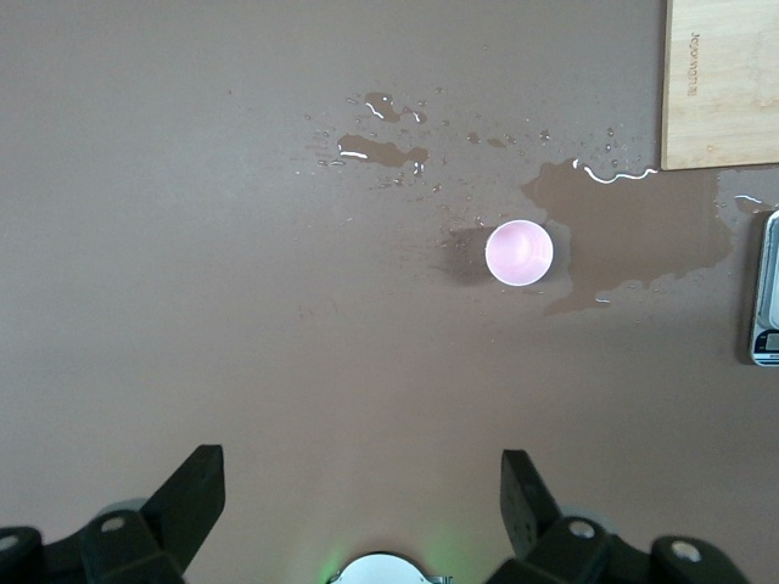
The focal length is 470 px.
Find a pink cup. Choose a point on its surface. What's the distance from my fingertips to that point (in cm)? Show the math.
Where the fingertips would meet: at (363, 475), depth: about 16.4 cm
Pink cup: at (528, 262), depth: about 58.5 cm
Forward = object depth - fingertip depth = 58.5 - 16.4 = 42.1 cm
Right of the fingertips: about 17.8 cm
Down from the fingertips: about -10.6 cm
Total distance = sqrt(forward^2 + right^2 + down^2) = sqrt(42.1^2 + 17.8^2 + (-10.6)^2) = 46.9 cm
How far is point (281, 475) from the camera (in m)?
0.72
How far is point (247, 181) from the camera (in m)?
0.63
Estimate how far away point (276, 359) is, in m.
0.68
